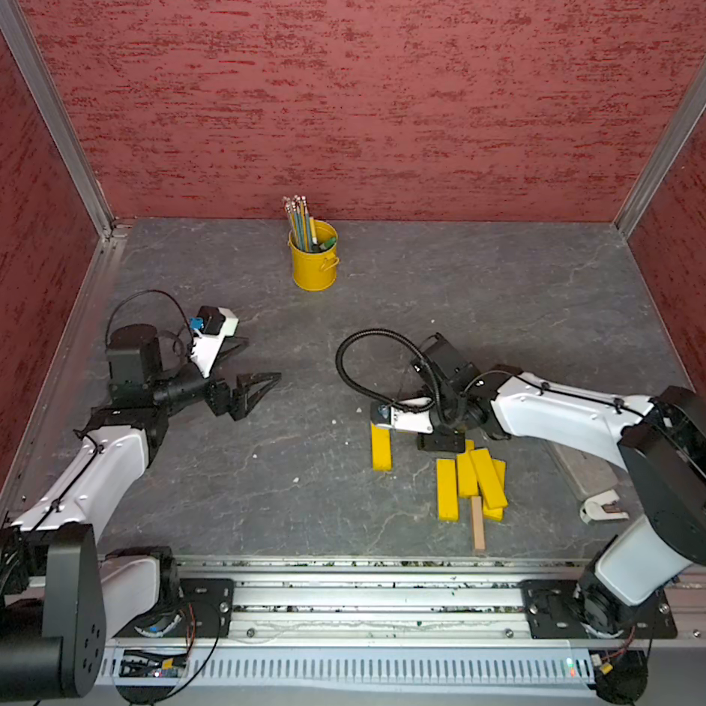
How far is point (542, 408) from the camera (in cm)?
58.9
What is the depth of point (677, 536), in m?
0.483
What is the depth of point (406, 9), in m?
0.884
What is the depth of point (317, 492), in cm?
85.7
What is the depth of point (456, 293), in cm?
112.4
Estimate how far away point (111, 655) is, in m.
0.724
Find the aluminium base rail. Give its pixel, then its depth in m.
(321, 601), 0.774 m
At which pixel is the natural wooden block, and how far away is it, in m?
(477, 510), 0.826 m
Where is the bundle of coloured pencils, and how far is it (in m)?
(301, 225), 1.040 m
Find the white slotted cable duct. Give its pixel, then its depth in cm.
(270, 665), 71.7 cm
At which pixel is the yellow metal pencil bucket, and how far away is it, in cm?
(313, 268), 106.1 cm
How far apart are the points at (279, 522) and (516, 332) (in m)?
0.559
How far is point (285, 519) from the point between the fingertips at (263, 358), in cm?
25.0
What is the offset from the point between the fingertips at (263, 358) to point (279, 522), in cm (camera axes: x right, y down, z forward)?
2.5, 25.1, 0.4
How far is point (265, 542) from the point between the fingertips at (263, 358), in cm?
27.5
